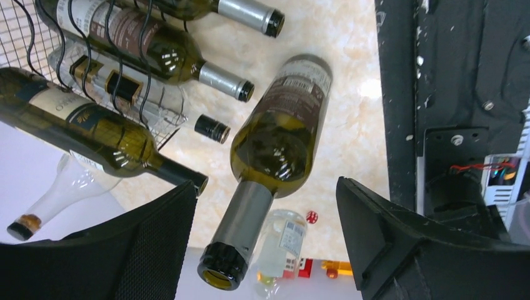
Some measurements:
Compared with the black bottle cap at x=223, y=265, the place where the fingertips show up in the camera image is higher.
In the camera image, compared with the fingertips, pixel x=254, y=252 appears lower.
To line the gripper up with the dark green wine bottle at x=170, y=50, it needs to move 12cm to the left.
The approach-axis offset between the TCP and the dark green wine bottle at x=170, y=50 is 22cm.
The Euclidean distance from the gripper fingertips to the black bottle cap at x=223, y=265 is 5cm.
